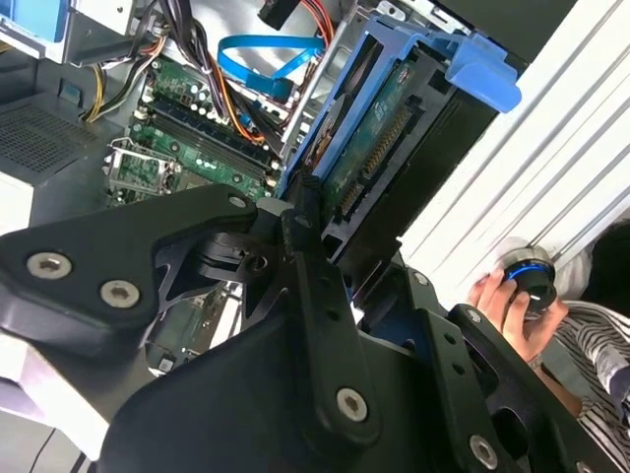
The range from the camera to the blue-ringed knob near (527, 277) is 462 millimetres.
The depth gap between the surface at (145, 328) and the farther surface at (112, 105) is 332 millimetres.
From the viewpoint of this photo, the surface at (448, 210) is 464 millimetres away.
Measured from the camera, the closer of the surface at (52, 457) and the surface at (80, 112) is the surface at (80, 112).
As the crow flies, the blue-ringed knob near (527, 277) to the surface at (448, 210) is 123 millimetres.
Taking depth into account, the surface at (145, 328) and the surface at (112, 105) are 404 millimetres apart.
